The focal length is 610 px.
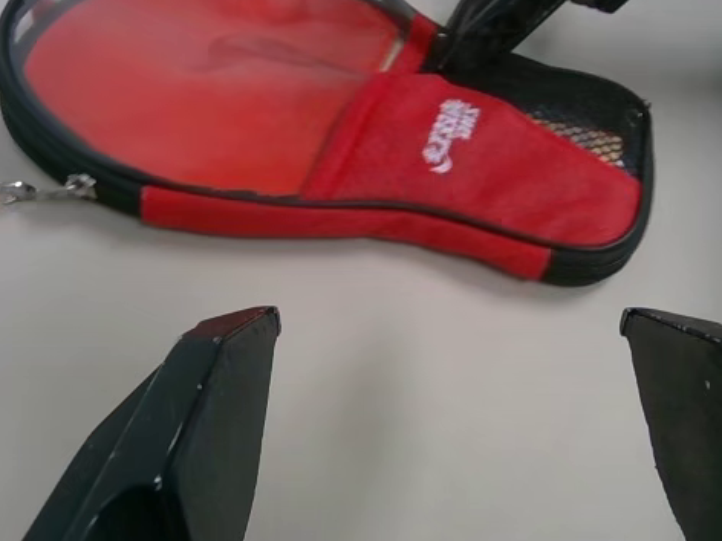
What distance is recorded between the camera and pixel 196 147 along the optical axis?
0.220 metres

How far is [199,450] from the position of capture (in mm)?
66

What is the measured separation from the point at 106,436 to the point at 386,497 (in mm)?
112

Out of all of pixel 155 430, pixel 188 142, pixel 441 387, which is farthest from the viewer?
pixel 188 142

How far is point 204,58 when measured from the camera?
0.250m

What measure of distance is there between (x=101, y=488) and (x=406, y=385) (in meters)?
0.130

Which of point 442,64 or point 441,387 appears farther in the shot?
point 442,64

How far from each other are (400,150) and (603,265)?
0.082m

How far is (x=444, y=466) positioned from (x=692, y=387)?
0.332 ft

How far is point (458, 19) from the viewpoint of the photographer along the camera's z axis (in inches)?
10.09

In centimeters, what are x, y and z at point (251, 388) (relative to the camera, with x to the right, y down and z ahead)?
(-1.5, 1.7, 8.5)

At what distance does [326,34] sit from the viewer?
269 millimetres

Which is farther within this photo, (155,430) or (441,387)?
(441,387)

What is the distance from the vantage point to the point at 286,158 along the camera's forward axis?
0.223 meters

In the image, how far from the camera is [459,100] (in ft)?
0.754

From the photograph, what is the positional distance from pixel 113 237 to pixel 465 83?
5.91 inches

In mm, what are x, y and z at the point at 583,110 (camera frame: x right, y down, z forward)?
(89, -64, 239)

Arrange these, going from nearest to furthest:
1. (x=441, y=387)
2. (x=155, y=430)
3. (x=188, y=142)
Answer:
(x=155, y=430) < (x=441, y=387) < (x=188, y=142)

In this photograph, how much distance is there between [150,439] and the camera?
0.209 ft

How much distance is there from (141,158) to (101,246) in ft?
0.109

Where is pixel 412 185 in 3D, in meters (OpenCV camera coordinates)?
(0.018, -0.029, 0.211)

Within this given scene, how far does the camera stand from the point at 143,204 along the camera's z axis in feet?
0.654

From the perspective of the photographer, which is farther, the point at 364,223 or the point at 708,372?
the point at 364,223
